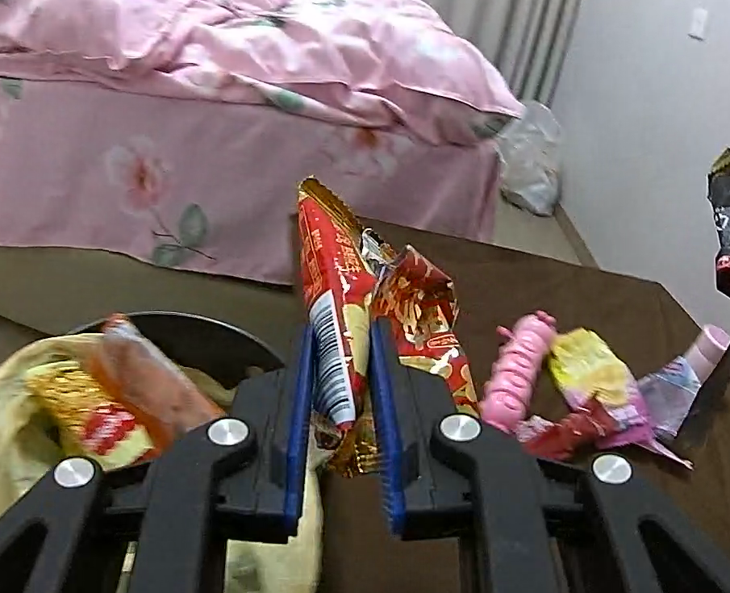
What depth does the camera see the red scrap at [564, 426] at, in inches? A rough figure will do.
The depth is 13 inches.
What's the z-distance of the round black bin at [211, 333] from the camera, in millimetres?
377 millimetres, roughly.
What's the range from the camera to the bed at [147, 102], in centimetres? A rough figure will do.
56 centimetres from the camera.
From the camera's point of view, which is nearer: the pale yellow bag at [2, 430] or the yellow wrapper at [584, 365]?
Going with the pale yellow bag.
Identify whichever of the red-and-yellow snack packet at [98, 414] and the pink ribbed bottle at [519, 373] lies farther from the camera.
The pink ribbed bottle, it's more distant.
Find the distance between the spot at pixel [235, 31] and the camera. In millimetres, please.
Maybe 584 millimetres.
